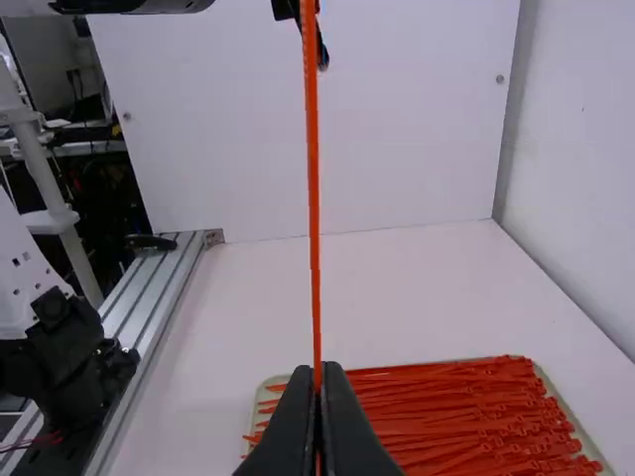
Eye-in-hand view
### Determine whether the spot at (104, 198) or the spot at (617, 214) is closer to the camera. Return JSON.
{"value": "spot at (617, 214)"}

### How far away does the spot at (568, 31) sit from the point where this was shot? [cm] Roughly is fine. Return JSON.
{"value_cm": 62}

### Estimate how far from the lens the spot at (458, 29) is. [cm] Roughly is fine. Return JSON.
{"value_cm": 70}

### Relative to the camera, is the spot at (373, 77) farther off than the spot at (450, 334)? Return JSON.
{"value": true}

### Could you estimate how far the spot at (481, 303) is from the camera? [cm] Roughly is fine. Return JSON.
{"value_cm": 63}

### What's the as-the-crow-flies distance from the spot at (104, 198) to the spot at (481, 303)? [cm] Roughly is fine. Return JSON.
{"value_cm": 168}

### Give me the direct distance from the spot at (458, 29) to the spot at (617, 214). [cm] Roughly is fine. Return JSON.
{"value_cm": 42}

